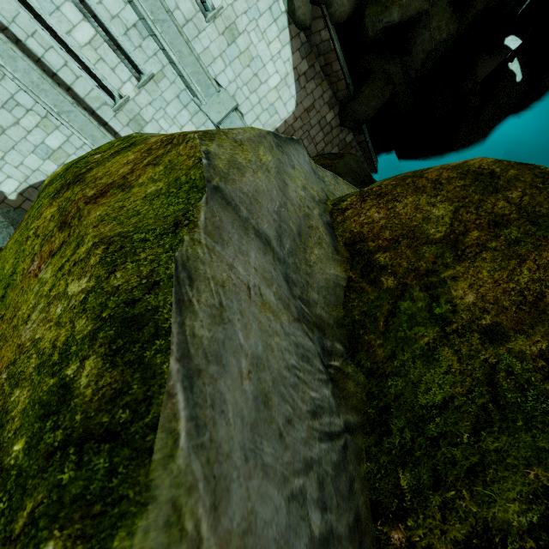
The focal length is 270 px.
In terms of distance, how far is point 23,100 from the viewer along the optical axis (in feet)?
23.4

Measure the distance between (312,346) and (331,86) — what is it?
1132cm

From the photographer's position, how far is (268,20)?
806cm

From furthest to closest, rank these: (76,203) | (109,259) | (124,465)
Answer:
1. (76,203)
2. (109,259)
3. (124,465)

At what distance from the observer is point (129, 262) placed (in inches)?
40.9

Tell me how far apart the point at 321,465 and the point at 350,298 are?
37.7 inches

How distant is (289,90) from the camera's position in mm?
9367

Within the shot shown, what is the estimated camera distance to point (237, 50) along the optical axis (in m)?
8.09

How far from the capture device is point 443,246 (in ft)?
5.70

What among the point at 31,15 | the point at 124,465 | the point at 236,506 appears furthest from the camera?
the point at 31,15

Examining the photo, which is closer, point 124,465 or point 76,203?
point 124,465

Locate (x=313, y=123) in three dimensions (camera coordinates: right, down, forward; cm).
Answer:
(148, -572, 1038)

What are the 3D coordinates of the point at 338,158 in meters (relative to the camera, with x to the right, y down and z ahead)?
(2.12, -3.85, 9.09)

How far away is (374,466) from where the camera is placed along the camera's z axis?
1328 millimetres

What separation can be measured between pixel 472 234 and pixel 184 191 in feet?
5.62

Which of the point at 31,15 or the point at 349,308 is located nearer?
the point at 349,308

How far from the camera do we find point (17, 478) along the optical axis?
0.71 m

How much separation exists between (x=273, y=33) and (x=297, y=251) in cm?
972

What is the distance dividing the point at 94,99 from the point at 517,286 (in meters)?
9.36

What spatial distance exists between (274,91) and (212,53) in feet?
7.24

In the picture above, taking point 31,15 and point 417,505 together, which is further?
point 31,15

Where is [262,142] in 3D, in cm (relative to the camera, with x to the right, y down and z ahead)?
(-8, -94, 197)

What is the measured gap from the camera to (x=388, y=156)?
44.0ft
